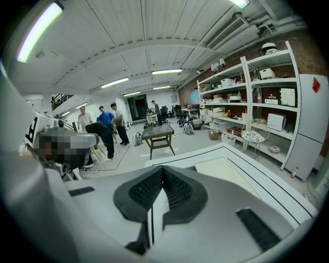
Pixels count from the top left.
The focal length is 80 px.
<question>Where along the depth axis is the spot at pixel x=200, y=68, counting from the camera?
a. 10.1 feet
b. 21.6 feet</question>
<answer>a</answer>
<question>What's the z-distance of the spot at pixel x=96, y=98 from the camera?
a. 13.6 feet
b. 27.7 feet
c. 19.4 feet
d. 39.5 feet</question>
<answer>a</answer>
<question>depth from camera for the spot at pixel x=195, y=78
a. 5.0 feet
b. 7.7 feet
c. 12.0 feet
d. 3.2 feet</question>
<answer>c</answer>
<question>The spot at pixel x=200, y=68 from the spot at pixel x=96, y=98, distance?
a. 39.5 feet
b. 71.9 feet
c. 21.7 feet
d. 11.9 feet</question>
<answer>c</answer>
<question>Estimate the true distance between the spot at pixel x=128, y=115 and the spot at pixel x=234, y=109.
a. 20.1 feet
b. 29.8 feet
c. 44.2 feet
d. 65.5 feet</question>
<answer>a</answer>
<question>Find the depth of the spot at pixel x=128, y=115.
a. 18.2 feet
b. 8.8 feet</question>
<answer>a</answer>
